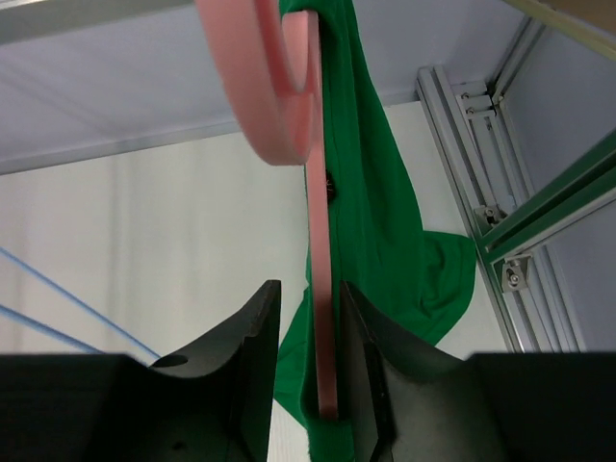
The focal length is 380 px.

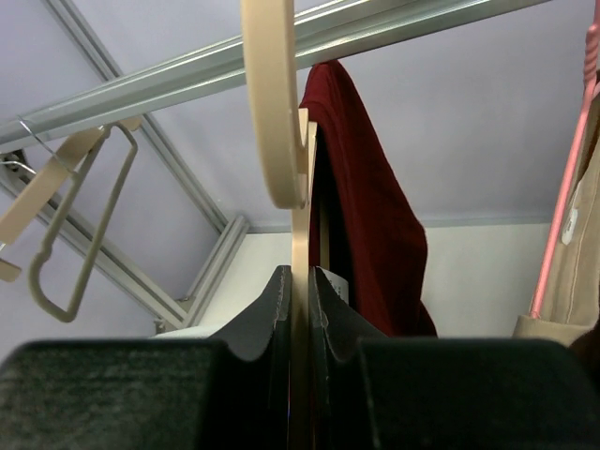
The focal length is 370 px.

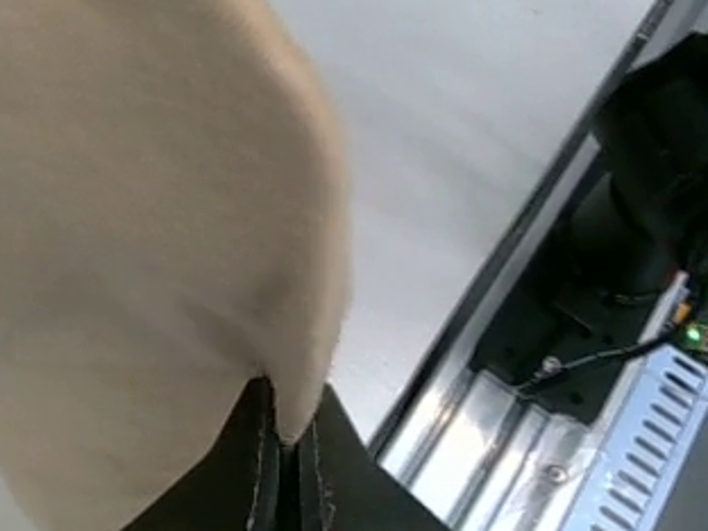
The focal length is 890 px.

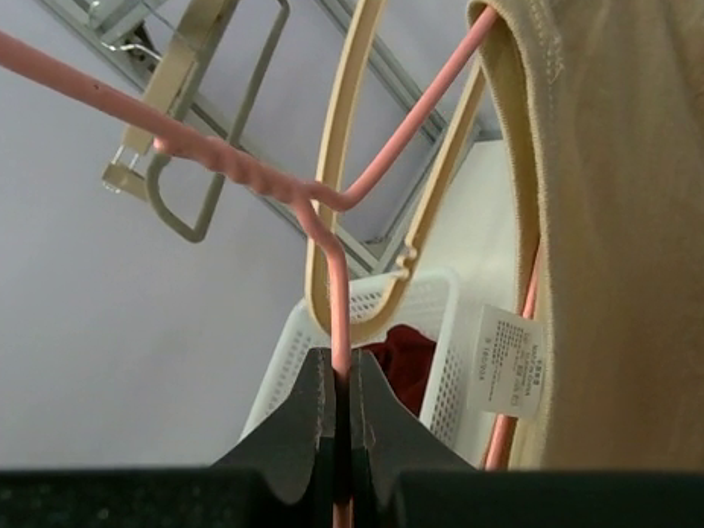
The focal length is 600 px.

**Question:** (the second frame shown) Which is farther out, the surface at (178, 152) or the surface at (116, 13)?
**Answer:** The surface at (178, 152) is more distant.

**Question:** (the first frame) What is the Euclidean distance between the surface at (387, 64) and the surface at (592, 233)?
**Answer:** approx 36.2 centimetres

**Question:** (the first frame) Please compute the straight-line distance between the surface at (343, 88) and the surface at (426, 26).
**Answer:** That's roughly 44.8 centimetres.

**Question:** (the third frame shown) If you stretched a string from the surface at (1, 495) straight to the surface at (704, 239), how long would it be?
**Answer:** 32.3 centimetres or so.

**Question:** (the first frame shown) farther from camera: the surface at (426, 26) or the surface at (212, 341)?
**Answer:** It's the surface at (426, 26).

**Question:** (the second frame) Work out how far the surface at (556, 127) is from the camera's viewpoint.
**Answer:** The surface at (556, 127) sits about 54.5 centimetres away.

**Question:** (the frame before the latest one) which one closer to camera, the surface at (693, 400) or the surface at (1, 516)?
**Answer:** The surface at (1, 516), I think.

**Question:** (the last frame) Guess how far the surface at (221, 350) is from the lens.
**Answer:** I'd estimate 79.1 centimetres.

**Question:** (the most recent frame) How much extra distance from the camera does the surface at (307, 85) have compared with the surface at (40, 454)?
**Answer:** 20.0 centimetres.

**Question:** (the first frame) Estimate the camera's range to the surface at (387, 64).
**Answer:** About 57.3 centimetres from the camera.

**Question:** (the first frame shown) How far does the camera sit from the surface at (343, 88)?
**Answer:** 15.3 centimetres.

